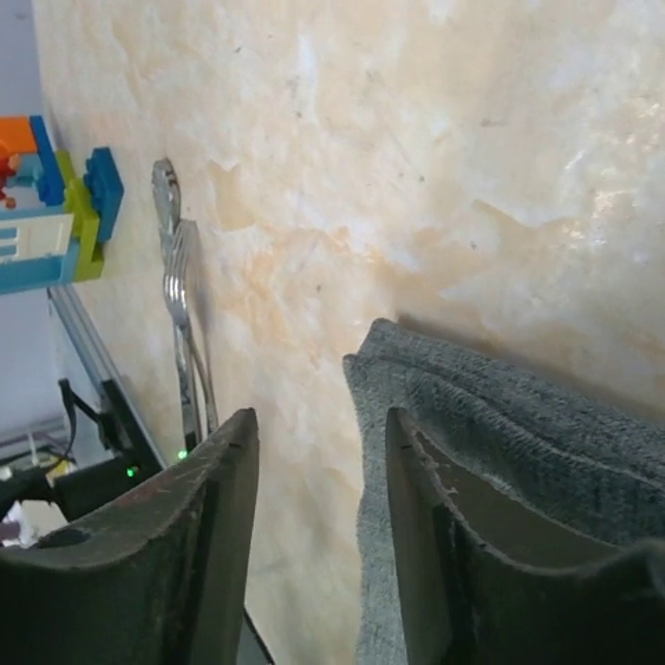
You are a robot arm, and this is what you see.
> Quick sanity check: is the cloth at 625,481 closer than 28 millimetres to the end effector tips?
no
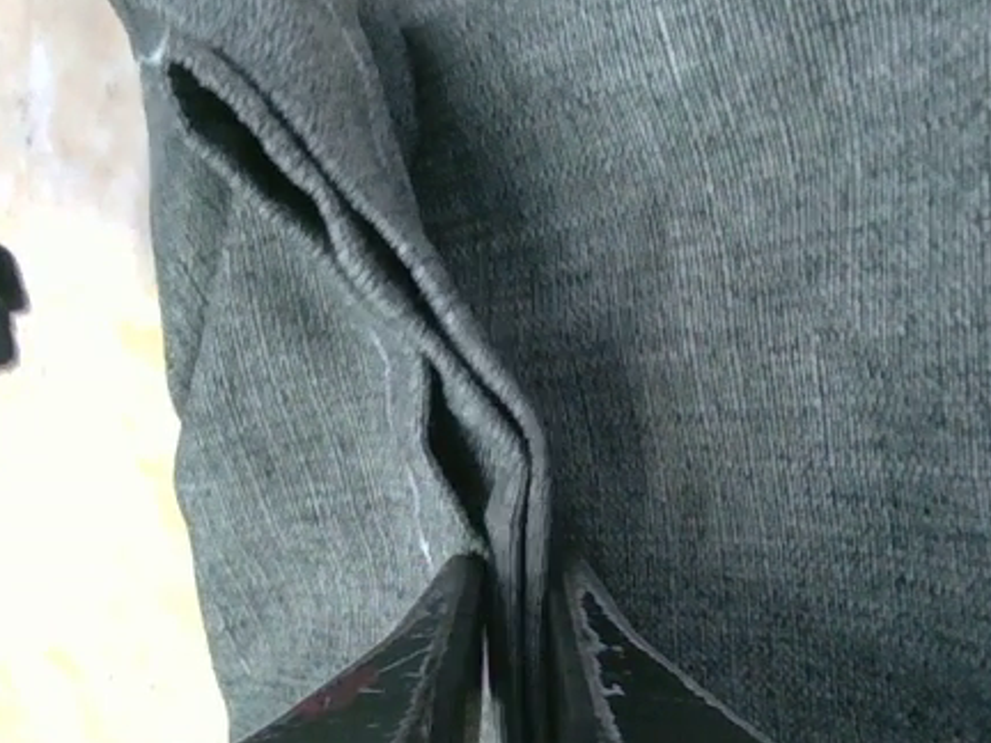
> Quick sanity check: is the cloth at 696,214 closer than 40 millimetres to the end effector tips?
no
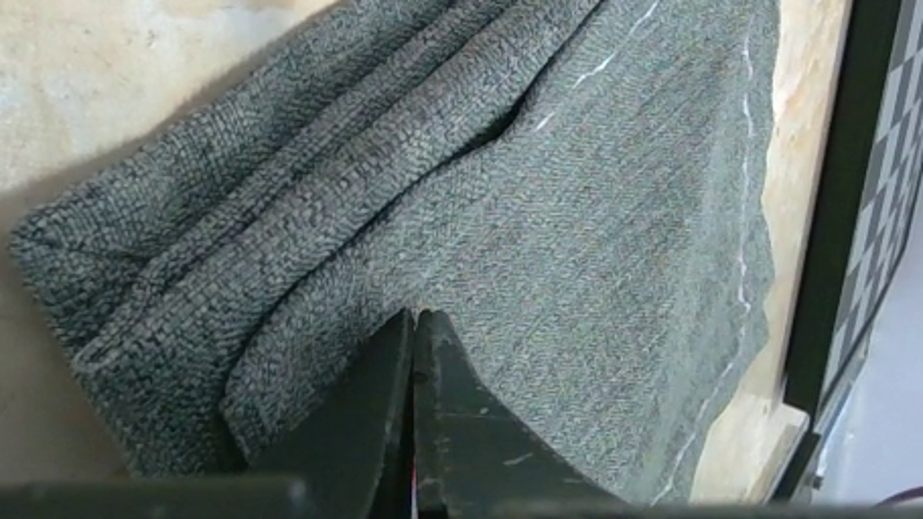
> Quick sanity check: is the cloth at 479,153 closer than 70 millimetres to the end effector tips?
yes
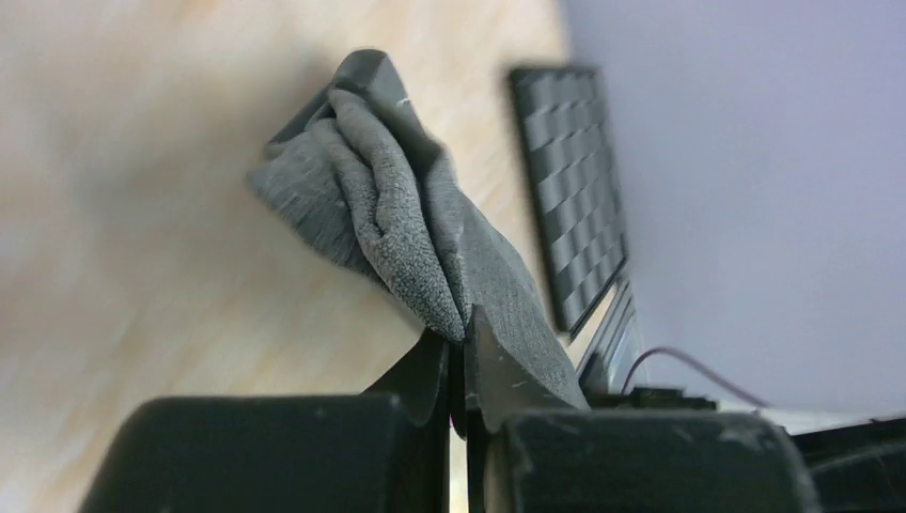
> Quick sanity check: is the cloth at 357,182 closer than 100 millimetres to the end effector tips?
yes
